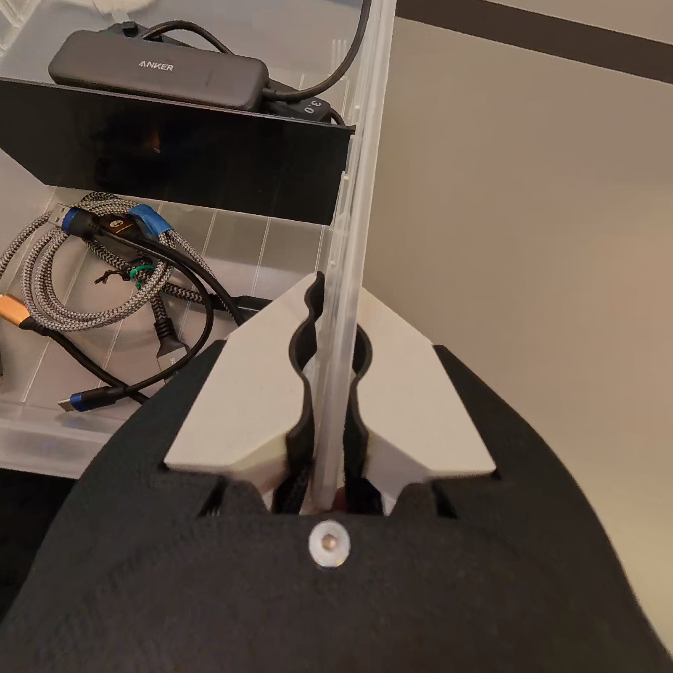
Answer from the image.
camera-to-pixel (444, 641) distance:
1.7 inches
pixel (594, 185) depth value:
9.2 inches
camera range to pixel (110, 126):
5.8 inches
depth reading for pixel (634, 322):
8.3 inches
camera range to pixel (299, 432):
2.9 inches
